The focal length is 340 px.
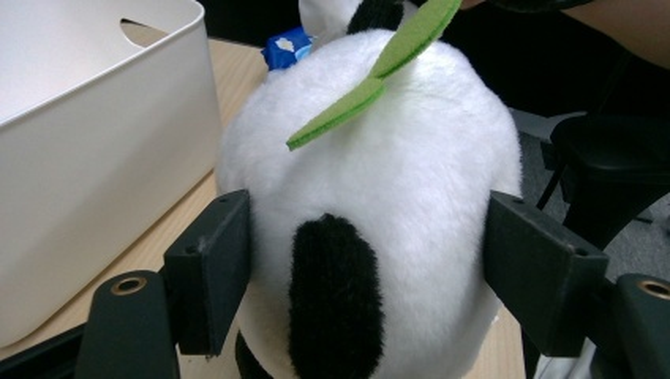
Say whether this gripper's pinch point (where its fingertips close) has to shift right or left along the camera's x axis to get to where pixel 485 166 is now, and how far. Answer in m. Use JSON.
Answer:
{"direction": "right", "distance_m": 0.031}

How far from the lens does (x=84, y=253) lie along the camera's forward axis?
0.237 metres

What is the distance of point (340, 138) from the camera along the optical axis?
0.086 metres

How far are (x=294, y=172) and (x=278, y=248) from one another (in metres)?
0.020

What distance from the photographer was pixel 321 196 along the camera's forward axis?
0.085m

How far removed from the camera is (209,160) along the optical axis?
32.6cm

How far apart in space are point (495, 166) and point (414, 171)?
0.028 metres

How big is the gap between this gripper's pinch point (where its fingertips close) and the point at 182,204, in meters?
0.252

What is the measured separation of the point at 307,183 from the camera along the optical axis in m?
0.087

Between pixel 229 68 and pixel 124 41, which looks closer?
pixel 124 41

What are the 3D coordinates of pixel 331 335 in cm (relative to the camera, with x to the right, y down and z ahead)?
(0.0, 3.4, 7.8)

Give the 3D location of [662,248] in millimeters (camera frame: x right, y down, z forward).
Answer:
(1098, 200, 1132)

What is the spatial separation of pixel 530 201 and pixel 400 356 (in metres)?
1.372

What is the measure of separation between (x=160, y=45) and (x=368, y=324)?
9.02 inches

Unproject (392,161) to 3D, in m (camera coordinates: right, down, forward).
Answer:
(0.015, -0.007, 0.084)

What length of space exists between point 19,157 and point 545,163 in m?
1.607

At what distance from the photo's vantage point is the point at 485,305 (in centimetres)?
9.7

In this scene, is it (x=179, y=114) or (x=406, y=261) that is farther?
(x=179, y=114)

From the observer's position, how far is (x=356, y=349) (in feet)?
0.253

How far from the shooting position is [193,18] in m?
0.274

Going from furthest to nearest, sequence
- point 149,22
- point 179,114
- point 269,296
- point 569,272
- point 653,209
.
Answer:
point 653,209, point 149,22, point 179,114, point 269,296, point 569,272

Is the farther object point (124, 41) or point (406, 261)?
point (124, 41)

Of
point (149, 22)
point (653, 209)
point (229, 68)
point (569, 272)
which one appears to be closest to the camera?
point (569, 272)

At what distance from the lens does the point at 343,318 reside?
7.7 cm

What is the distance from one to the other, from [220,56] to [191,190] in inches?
10.20

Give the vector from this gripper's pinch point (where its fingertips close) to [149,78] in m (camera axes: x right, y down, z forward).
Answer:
(-0.133, -0.081, 0.114)

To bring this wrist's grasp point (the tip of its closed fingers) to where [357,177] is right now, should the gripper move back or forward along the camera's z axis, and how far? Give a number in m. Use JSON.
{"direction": "back", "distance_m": 0.029}
